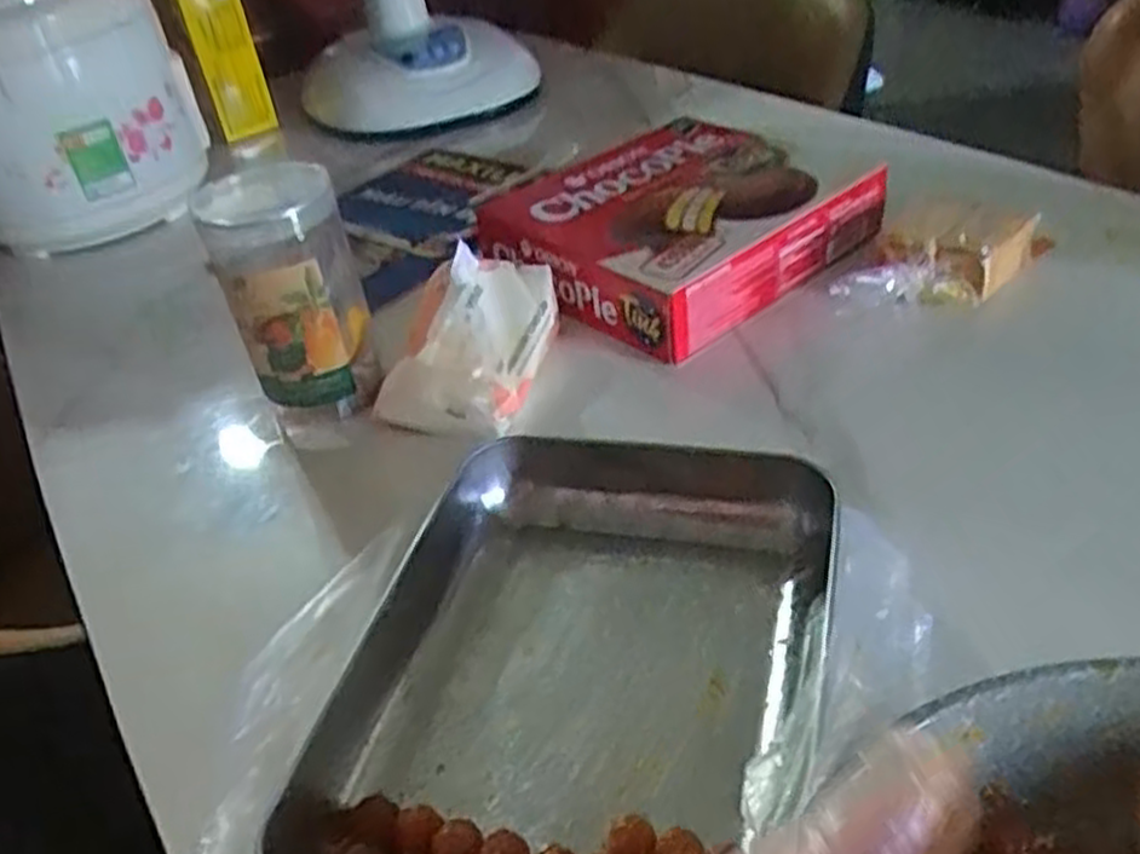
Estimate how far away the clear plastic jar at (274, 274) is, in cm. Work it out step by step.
Edges: (249, 166), (335, 419)
Real size ≈ 17.3 cm
Apparent size = √((335 − 249)² + (419 − 166)²) = 267 px
Focal length ≈ 920 px
Depth = focal length × real size / apparent size = 920 × 17.3 / 267 = 59.6 cm
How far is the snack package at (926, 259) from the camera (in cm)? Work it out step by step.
Edges: (836, 276), (1044, 255)
Real size ≈ 14.4 cm
Apparent size = √((1044 − 836)² + (276 − 255)²) = 209 px
Depth = focal length × real size / apparent size = 920 × 14.4 / 209 = 63.4 cm
